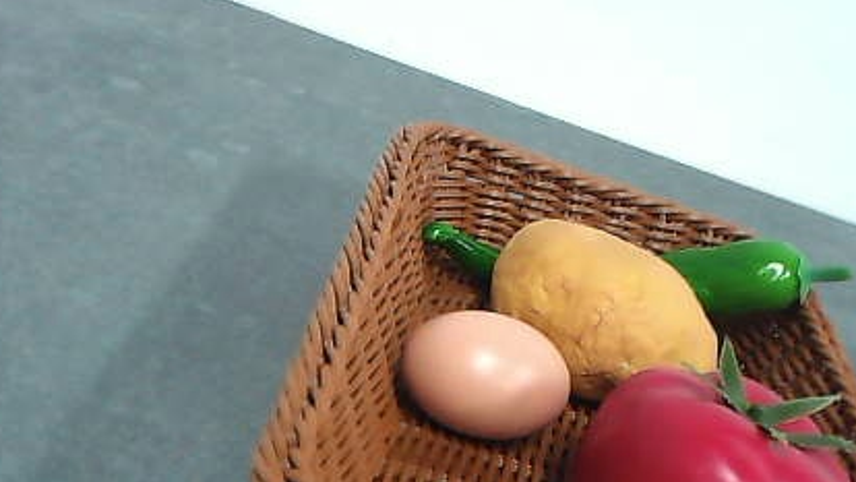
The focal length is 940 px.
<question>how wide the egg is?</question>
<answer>It's about 5.8 cm across.</answer>
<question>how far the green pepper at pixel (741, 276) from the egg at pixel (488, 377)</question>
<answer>Roughly 14.7 cm.</answer>
